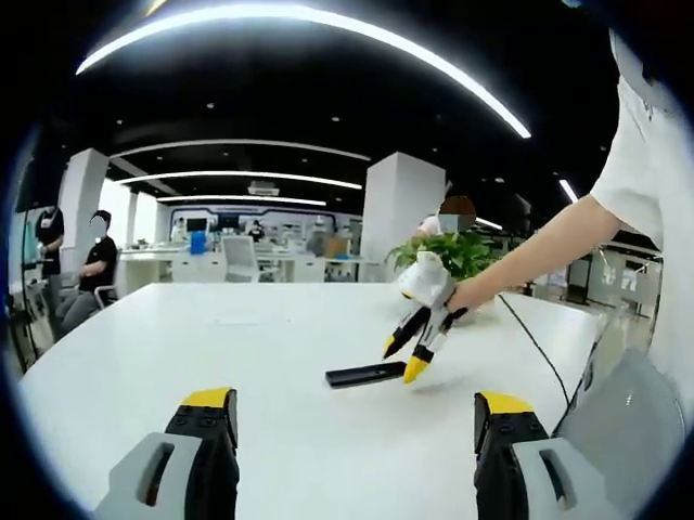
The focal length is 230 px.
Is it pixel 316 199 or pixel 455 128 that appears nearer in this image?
pixel 455 128

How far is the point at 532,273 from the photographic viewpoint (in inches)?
10.42

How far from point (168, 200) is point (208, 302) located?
5.455 metres

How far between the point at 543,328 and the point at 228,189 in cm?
564.4

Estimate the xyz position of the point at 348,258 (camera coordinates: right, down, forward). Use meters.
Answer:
(-0.140, -0.281, 3.103)

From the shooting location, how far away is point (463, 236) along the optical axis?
731 mm

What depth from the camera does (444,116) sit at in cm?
187.0

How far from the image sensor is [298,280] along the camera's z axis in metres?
2.771

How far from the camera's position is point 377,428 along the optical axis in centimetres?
24.7

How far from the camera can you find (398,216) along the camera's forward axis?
122.78 inches

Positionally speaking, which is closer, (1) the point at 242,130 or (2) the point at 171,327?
(2) the point at 171,327

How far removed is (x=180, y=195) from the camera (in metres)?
3.896

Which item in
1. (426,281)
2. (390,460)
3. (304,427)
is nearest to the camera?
(390,460)

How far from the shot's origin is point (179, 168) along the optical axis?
3184mm

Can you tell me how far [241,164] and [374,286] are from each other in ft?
13.136

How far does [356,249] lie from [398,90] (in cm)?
342.4

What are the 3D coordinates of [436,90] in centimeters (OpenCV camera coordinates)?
(70.9, -172.8, 147.5)
